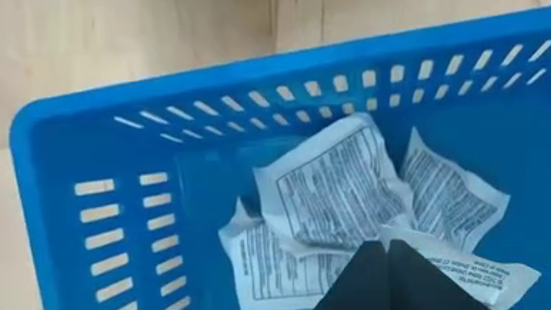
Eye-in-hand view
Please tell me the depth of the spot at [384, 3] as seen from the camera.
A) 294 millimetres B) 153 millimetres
B) 153 millimetres
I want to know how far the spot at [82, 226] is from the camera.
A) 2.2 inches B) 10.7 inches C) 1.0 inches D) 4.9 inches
D) 4.9 inches
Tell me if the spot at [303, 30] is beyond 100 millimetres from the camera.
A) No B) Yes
B) Yes
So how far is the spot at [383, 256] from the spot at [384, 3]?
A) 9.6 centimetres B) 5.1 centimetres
A) 9.6 centimetres
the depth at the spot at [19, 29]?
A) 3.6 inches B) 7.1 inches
B) 7.1 inches
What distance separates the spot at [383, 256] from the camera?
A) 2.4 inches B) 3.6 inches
B) 3.6 inches
